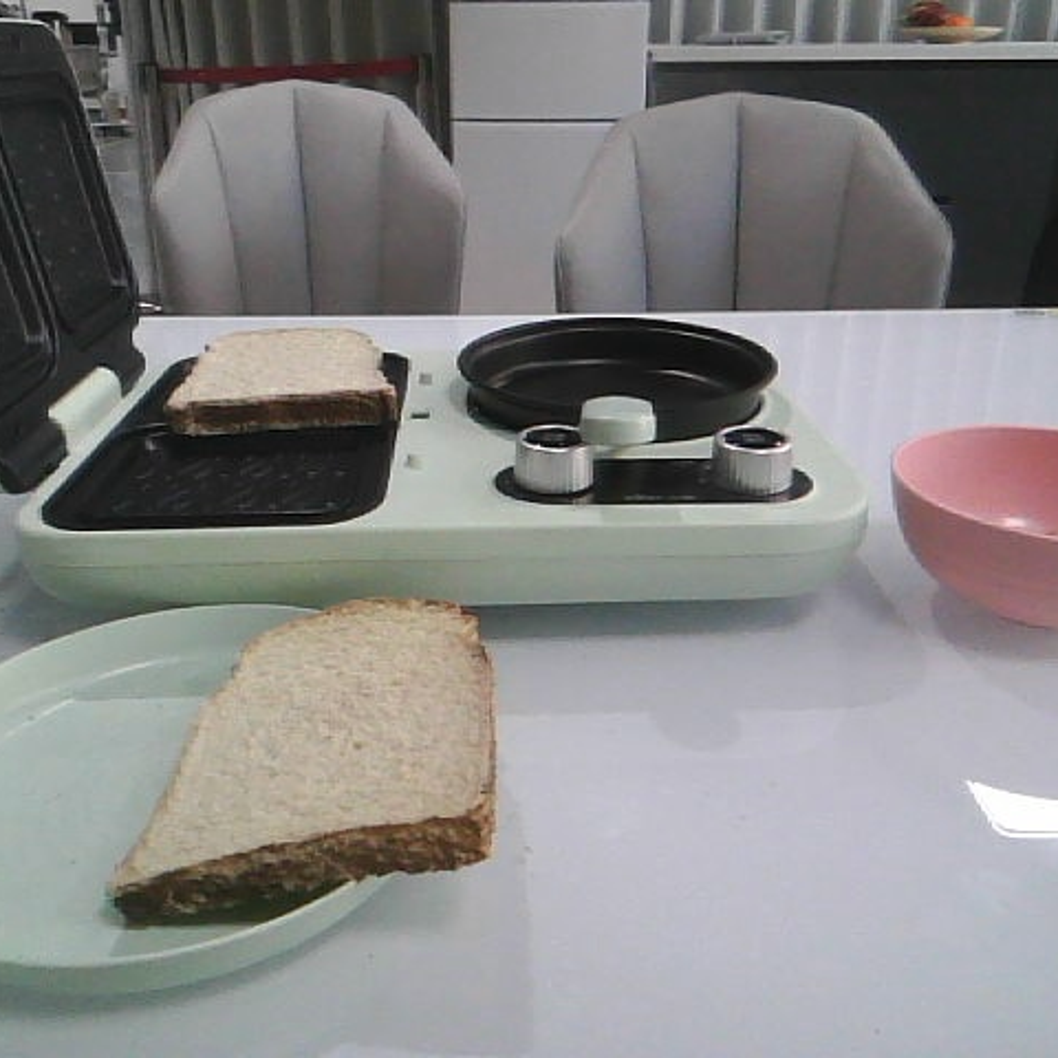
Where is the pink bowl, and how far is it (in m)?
(1041, 525), 0.519 m
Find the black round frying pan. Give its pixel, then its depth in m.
(691, 378), 0.624 m
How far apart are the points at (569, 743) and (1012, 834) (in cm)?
14.9
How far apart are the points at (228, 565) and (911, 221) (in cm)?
113.2
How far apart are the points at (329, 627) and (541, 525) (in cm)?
9.1
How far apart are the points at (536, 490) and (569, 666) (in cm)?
7.4
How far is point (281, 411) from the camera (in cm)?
52.2
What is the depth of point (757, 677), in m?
0.435
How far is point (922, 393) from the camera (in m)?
0.773
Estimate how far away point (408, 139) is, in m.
1.784
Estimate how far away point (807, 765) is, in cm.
38.3
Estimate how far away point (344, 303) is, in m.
1.827
